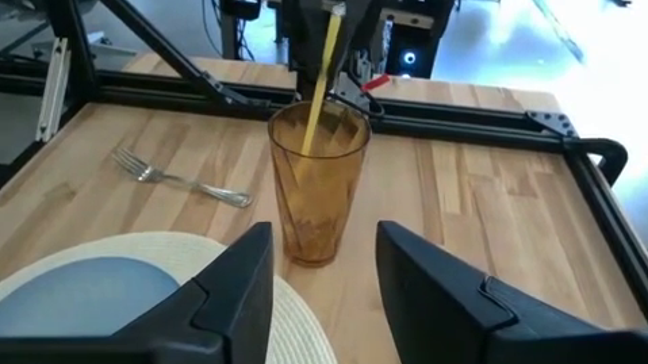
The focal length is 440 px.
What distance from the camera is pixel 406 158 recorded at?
61.5cm

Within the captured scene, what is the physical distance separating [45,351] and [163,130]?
0.639 meters

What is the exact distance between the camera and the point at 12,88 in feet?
2.265

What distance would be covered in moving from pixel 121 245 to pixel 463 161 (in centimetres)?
45.0

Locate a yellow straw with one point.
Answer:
(319, 89)

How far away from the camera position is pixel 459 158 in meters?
0.622

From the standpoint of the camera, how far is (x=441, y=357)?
0.248ft

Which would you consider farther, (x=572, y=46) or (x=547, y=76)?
(x=572, y=46)

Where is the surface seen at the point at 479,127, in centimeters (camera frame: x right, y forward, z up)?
(22.5, 65.6, 7.9)

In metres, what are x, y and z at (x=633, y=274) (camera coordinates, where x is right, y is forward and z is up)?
(0.318, 0.476, -0.094)

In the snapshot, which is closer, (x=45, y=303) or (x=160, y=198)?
(x=45, y=303)

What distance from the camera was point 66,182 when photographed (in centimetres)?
53.5

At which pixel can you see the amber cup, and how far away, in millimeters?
[317, 187], 382 millimeters

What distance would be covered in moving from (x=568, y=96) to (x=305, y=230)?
8.617ft

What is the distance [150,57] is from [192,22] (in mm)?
2166

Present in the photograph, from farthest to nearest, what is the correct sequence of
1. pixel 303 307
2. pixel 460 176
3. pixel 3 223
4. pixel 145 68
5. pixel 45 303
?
pixel 145 68
pixel 460 176
pixel 3 223
pixel 303 307
pixel 45 303

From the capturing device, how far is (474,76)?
2.700 metres

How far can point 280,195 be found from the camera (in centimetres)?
41.8

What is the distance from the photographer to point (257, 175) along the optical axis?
0.570m
